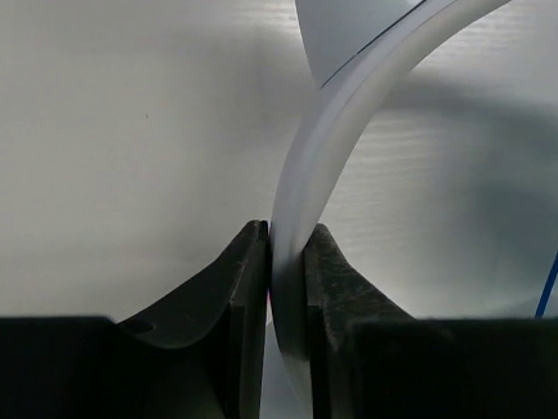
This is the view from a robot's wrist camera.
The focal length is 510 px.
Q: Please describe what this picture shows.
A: A dark two-fingered gripper is positioned around a smooth, curved, pale band above a light-coloured surface.
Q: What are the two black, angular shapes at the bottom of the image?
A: They are the fingers of a gripper.
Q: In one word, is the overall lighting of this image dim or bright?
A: Dim
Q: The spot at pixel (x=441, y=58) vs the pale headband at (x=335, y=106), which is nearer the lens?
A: pale headband at (x=335, y=106)
